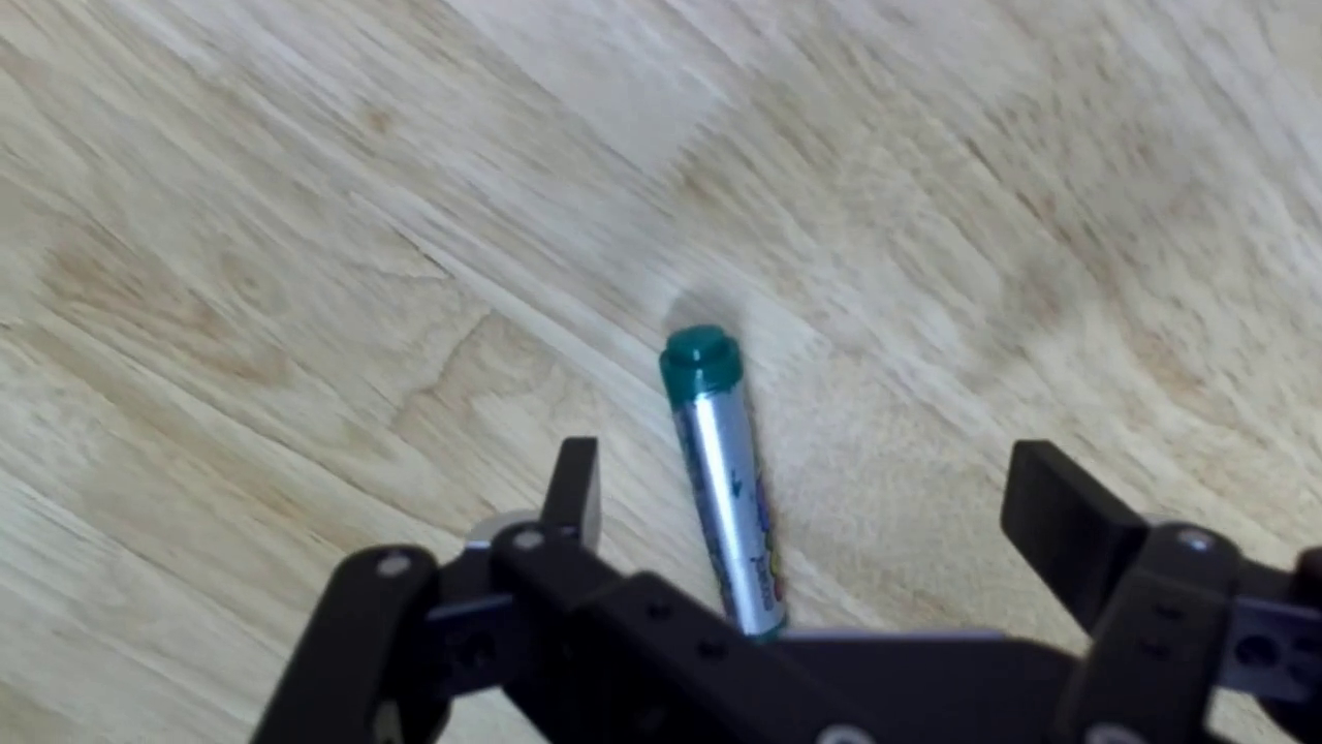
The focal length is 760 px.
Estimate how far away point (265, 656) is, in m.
0.259
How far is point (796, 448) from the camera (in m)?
0.199
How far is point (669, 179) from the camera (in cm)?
17.3
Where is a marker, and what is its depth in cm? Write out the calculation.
Position in the image: (699, 358)
Edges: (693, 490), (759, 477)
Apparent size = sqrt((759 - 693)^2 + (490 - 477)^2) = 67 px
Actual size ≈ 1.6 cm
Distance from the camera = focal length * actual size / apparent size = 760 * 1.6 / 67 = 18.1 cm
